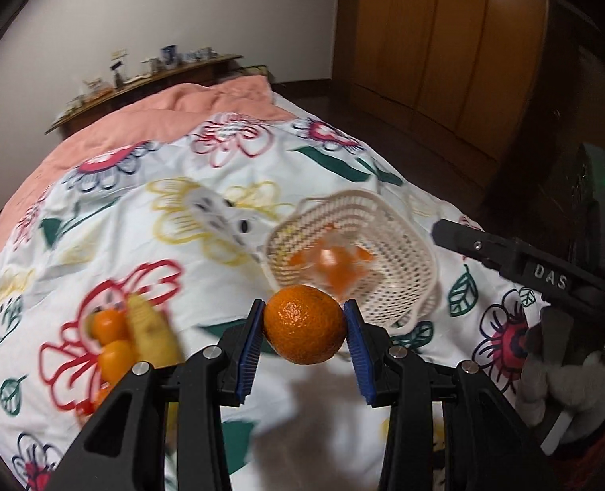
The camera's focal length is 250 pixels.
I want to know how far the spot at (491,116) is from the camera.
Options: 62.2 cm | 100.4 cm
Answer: 100.4 cm
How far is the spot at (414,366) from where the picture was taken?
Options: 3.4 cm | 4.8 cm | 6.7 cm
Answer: 6.7 cm
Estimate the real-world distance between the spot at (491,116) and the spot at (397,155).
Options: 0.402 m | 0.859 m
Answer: 0.859 m
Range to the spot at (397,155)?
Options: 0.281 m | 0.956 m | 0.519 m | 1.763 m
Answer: 1.763 m
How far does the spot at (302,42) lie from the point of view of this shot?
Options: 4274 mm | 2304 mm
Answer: 2304 mm
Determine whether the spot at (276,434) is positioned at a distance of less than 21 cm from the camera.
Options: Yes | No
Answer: Yes
